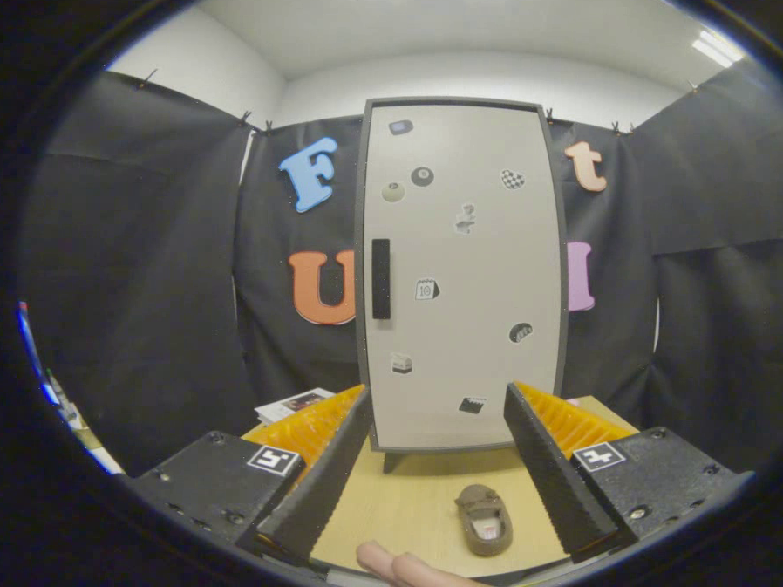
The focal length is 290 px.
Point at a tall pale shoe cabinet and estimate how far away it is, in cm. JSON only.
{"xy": [463, 273], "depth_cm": 46.8}
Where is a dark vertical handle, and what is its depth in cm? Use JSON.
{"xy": [380, 279], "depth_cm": 45.2}
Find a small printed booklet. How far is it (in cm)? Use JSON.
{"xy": [291, 405], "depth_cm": 65.0}
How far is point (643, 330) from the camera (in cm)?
96.8
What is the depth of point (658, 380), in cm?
82.0
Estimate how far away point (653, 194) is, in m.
0.847
